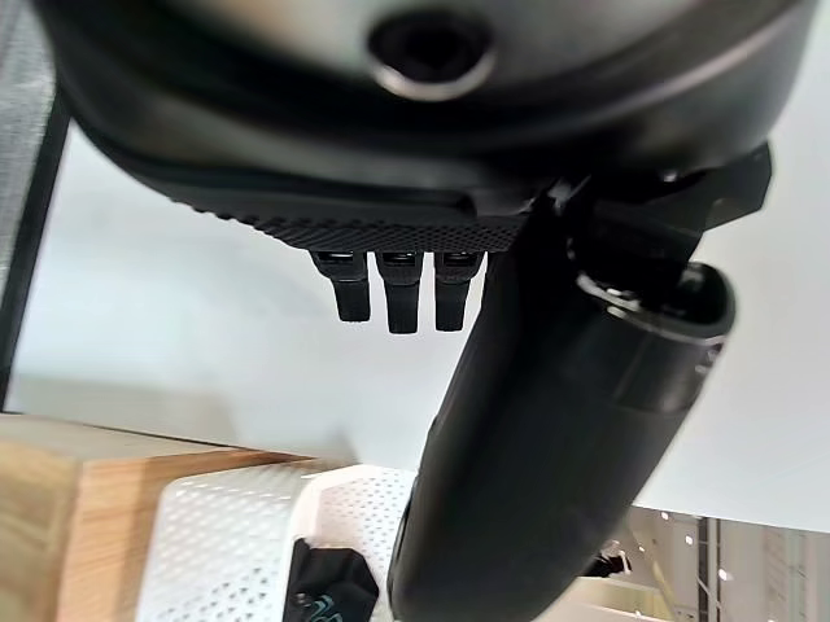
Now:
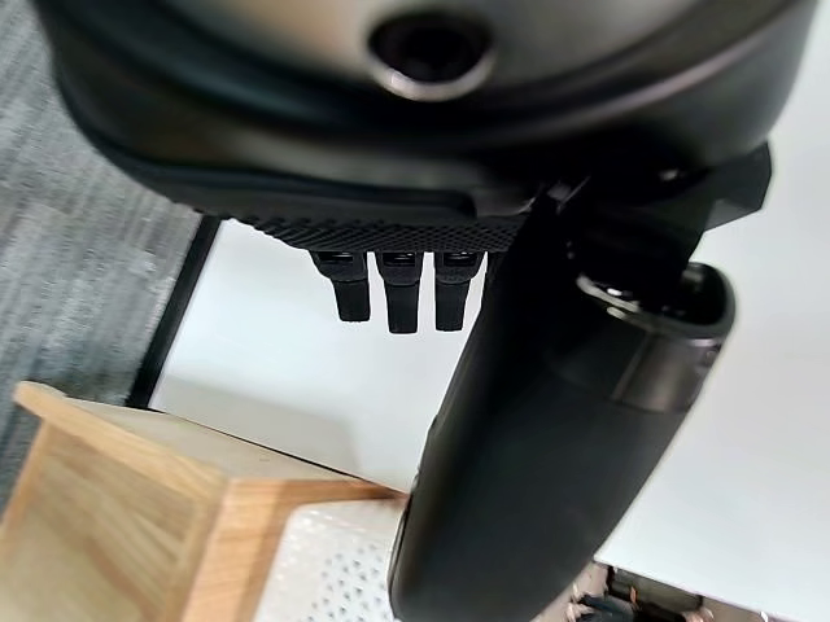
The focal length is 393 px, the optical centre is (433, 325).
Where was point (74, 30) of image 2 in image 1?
on the gripper
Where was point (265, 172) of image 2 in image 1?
on the gripper
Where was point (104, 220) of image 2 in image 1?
out of view
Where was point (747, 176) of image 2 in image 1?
on the gripper
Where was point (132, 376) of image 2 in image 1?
out of view
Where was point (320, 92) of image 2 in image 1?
on the gripper
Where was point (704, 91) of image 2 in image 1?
on the gripper
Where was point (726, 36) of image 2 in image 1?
on the gripper
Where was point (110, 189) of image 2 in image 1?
out of view
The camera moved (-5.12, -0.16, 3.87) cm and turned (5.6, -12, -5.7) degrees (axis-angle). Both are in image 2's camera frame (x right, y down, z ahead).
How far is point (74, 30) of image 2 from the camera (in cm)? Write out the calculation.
In image 1: it moves with the camera, so can't triangulate
Depth ≈ 4.3 cm
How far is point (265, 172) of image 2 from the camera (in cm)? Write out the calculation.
In image 1: it moves with the camera, so can't triangulate
Depth ≈ 5.8 cm
